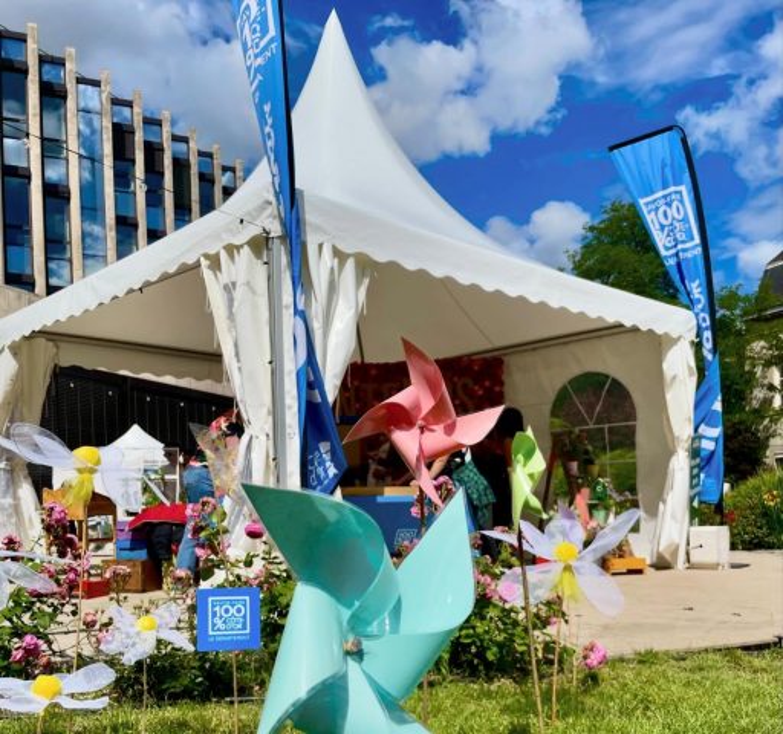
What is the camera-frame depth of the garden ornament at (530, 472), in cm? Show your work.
Opposite edges: (530, 426), (515, 530)
True size across the line of sight ≈ 25.0 cm
Apparent size = sqrt((530 - 515)^2 + (530 - 426)^2) = 105 px
Focal length ≈ 990 px
Depth = focal length * true size / apparent size = 990 * 25.0 / 105 = 235.7 cm
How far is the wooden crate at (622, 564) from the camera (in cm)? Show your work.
Opposite edges: (602, 564), (647, 566)
True size across the line of sight ≈ 33.2 cm
Apparent size = sqrt((647 - 602)^2 + (566 - 564)^2) = 45 px
Depth = focal length * true size / apparent size = 990 * 33.2 / 45 = 730.4 cm
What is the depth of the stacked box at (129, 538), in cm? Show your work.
Opposite edges: (127, 520), (127, 560)
True size across the line of sight ≈ 26.9 cm
Apparent size = 560 - 520 = 40 px
Depth = focal length * true size / apparent size = 990 * 26.9 / 40 = 665.8 cm
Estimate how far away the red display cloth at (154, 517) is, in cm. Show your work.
Opposite edges: (128, 522), (186, 517)
True size across the line of sight ≈ 38.4 cm
Apparent size = sqrt((186 - 128)^2 + (522 - 517)^2) = 58 px
Depth = focal length * true size / apparent size = 990 * 38.4 / 58 = 655.4 cm
